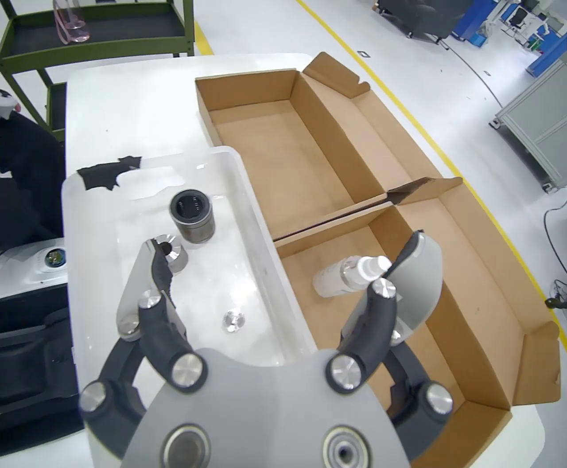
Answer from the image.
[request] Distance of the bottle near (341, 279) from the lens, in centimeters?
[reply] ~23.7 cm.
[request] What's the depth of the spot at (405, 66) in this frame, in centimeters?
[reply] ~195.1 cm.
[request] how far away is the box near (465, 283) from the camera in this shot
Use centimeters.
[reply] ~30.4 cm.
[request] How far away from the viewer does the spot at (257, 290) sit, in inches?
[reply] ~11.8 in.
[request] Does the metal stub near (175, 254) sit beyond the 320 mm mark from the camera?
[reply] No.
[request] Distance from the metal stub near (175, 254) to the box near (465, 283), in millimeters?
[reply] ~419 mm.
